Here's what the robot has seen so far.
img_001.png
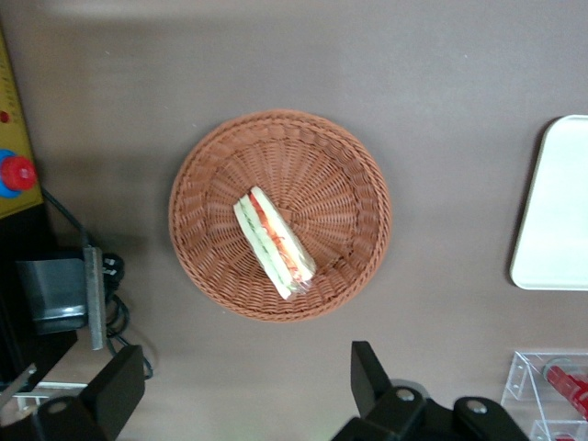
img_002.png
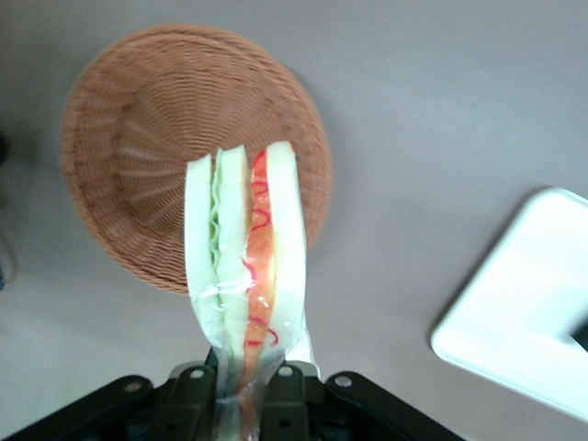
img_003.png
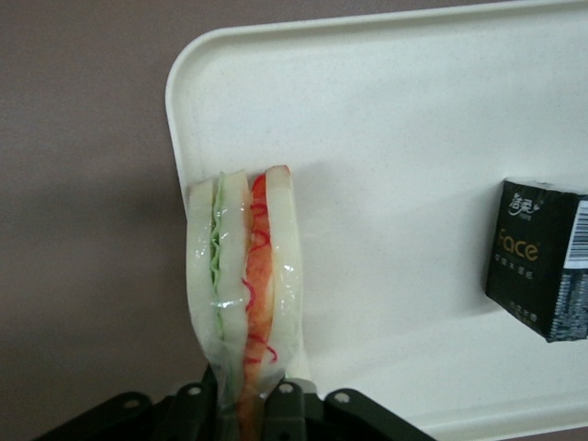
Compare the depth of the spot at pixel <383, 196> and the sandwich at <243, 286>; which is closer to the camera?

the sandwich at <243, 286>

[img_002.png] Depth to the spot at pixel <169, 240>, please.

about 17.9 in

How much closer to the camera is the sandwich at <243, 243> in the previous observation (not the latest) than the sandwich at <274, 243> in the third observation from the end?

13.0 in

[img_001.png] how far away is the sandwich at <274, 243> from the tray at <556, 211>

about 17.0 in

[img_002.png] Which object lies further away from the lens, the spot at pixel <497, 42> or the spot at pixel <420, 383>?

the spot at pixel <420, 383>

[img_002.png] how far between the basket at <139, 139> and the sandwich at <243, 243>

about 14.0 in

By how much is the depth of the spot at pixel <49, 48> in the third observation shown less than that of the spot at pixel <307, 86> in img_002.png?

8.6 in

